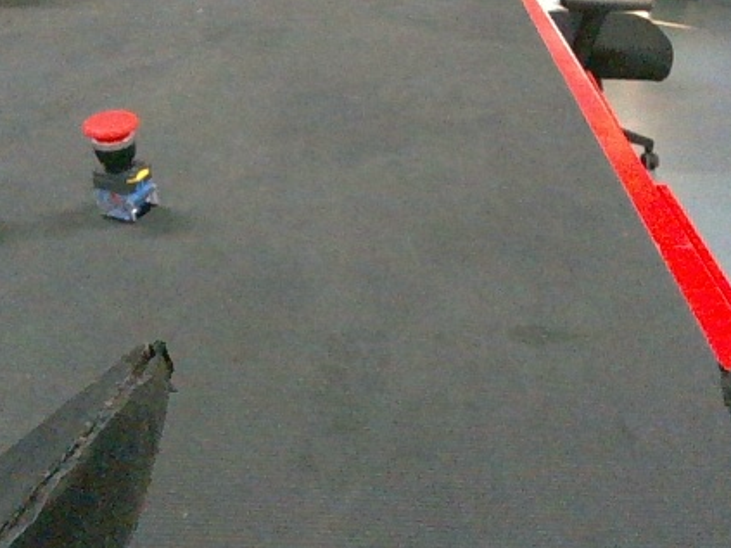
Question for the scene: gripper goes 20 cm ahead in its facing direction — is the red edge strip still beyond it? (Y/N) Y.
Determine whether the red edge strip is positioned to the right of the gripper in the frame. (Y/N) Y.
